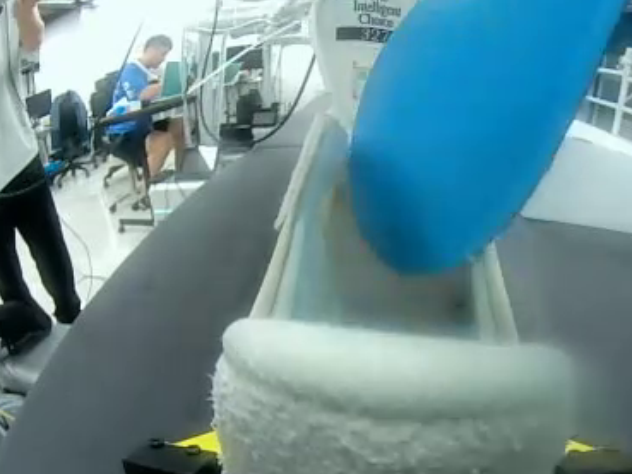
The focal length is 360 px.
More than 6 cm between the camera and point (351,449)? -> no
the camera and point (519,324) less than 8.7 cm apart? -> no
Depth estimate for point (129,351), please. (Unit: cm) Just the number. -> 18.4
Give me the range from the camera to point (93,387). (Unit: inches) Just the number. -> 6.3
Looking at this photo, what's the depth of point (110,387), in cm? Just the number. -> 15.9
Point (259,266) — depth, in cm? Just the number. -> 25.9
